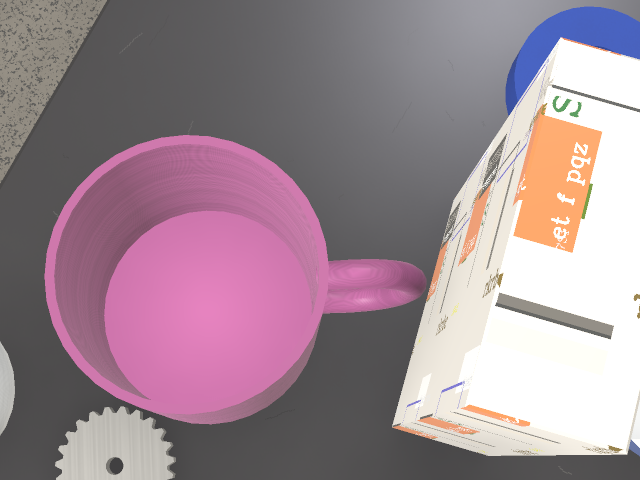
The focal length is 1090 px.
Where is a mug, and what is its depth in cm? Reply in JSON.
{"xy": [201, 279], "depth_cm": 43.8}
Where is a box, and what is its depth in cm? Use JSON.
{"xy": [540, 276], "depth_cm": 26.3}
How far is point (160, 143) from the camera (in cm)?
34.9
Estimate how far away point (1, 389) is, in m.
0.391
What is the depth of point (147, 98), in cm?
45.7
